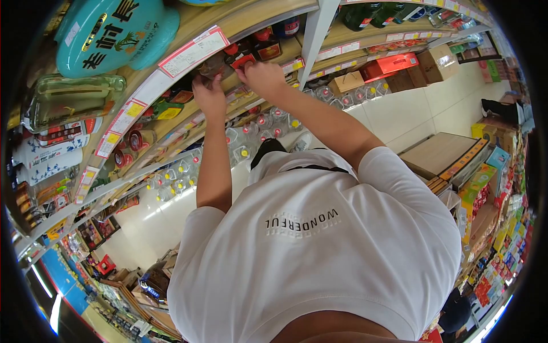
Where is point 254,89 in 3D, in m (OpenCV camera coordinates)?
(-0.044, -0.194, 0.379)

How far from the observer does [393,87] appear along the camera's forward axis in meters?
1.133

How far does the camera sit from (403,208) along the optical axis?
0.181 meters

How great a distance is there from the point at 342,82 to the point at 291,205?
1.006 metres

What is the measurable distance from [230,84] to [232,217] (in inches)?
14.18

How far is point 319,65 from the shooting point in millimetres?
649

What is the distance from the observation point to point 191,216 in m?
0.345

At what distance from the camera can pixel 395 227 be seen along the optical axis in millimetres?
166

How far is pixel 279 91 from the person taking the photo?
1.190 ft

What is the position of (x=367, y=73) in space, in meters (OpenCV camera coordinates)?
(0.623, -0.647, 0.894)

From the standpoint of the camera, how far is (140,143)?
16.66 inches

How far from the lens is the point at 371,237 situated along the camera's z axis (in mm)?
171

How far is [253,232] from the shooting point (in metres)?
0.233

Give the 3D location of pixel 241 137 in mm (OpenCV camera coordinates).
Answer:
(-249, -281, 1370)
